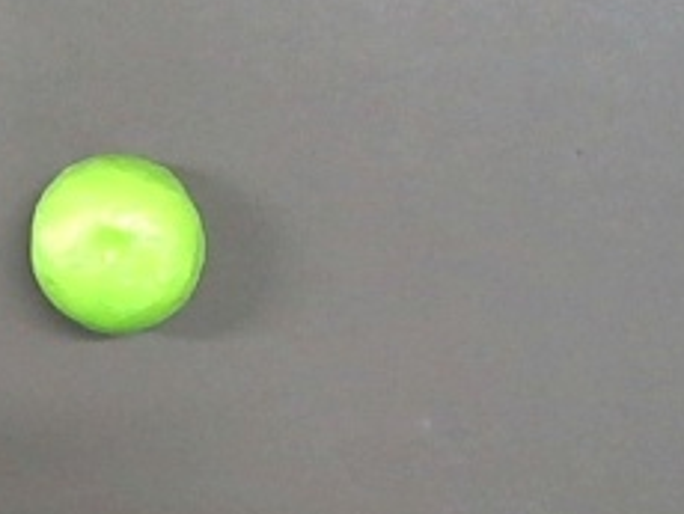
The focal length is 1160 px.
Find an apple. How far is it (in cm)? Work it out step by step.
Position in the image: (120, 245)
Edge pixels: (117, 155), (117, 334)
Size in the image = 334 - 155 = 179 px
Physical size ~ 7.6 cm
Depth = focal length * physical size / size in the image = 1160 * 7.6 / 179 = 49.3 cm
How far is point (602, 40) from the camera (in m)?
0.53
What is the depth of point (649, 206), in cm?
54.5
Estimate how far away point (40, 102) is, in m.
0.54
